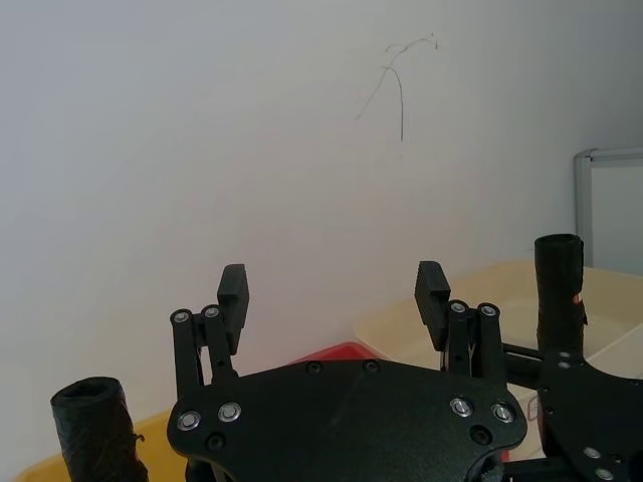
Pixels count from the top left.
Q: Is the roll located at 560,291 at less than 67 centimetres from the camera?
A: yep
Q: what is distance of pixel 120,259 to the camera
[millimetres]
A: roughly 436 millimetres
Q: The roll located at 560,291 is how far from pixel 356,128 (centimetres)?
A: roughly 32.0 centimetres
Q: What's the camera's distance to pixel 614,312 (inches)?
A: roughly 21.2 inches
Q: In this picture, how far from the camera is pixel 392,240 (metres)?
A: roughly 0.611 metres
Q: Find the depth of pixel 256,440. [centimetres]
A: roughly 10.2 centimetres
